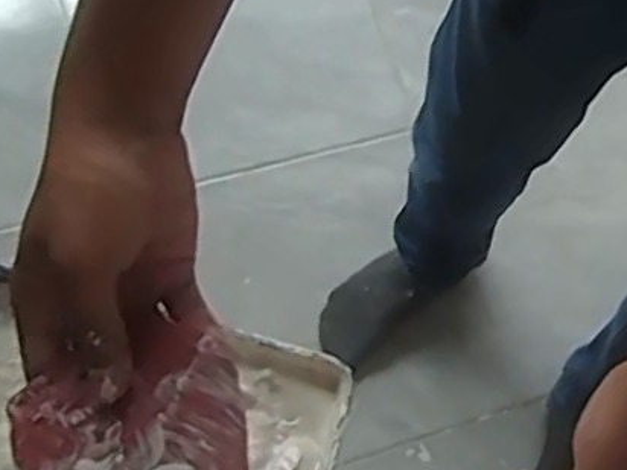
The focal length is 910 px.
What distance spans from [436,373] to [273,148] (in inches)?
14.37

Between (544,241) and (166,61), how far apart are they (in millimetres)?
861

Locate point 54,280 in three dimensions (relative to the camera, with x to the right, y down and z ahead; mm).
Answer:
(-104, 20, 390)

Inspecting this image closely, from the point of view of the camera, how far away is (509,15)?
23.65 inches

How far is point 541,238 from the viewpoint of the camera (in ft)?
3.863

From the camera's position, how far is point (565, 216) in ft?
3.868

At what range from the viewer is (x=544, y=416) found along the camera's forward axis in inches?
42.73

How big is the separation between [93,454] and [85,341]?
0.047 metres

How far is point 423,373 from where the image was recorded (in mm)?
1112

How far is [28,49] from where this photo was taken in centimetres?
122.4

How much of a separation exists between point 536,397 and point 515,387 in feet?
0.097

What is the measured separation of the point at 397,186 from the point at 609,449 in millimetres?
862

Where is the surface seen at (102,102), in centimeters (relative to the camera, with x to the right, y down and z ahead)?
(-8.3, -5.2, 38.7)

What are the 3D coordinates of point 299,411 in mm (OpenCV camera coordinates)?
(-8, 127, 650)

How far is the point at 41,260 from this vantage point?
0.392m

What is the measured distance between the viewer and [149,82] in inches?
15.65

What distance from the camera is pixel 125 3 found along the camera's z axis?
15.44 inches
